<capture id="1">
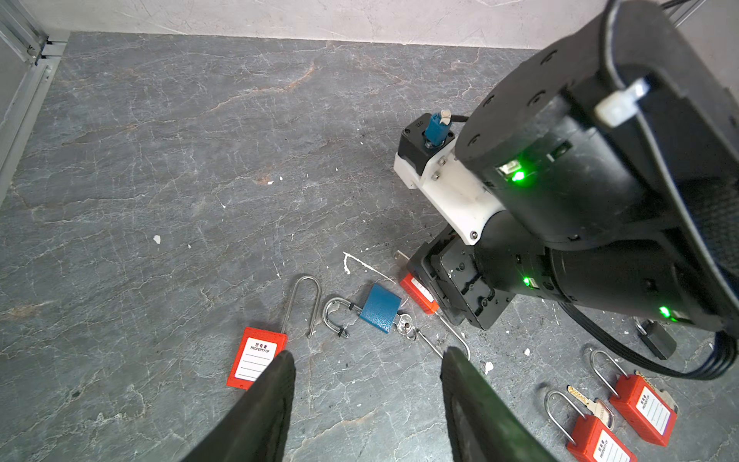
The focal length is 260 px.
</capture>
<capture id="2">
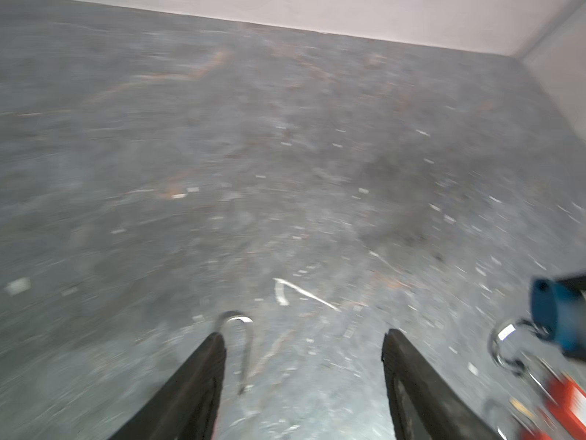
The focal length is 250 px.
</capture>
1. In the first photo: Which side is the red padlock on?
right
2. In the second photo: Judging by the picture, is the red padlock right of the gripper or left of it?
right
